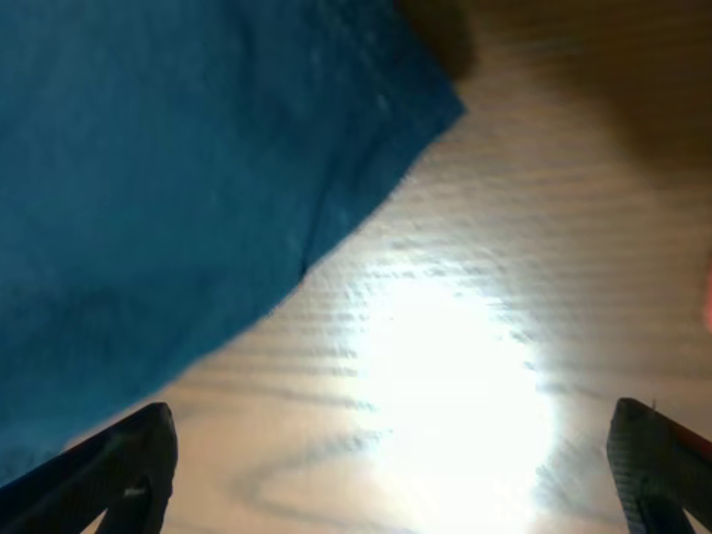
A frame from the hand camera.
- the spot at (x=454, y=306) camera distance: 168 mm.
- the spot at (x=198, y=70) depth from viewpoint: 169 mm.
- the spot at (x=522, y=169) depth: 147 mm.
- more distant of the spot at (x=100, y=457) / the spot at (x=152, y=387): The spot at (x=152, y=387).
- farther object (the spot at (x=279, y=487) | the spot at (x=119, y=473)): The spot at (x=279, y=487).
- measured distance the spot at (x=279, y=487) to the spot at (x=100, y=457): 163 mm.
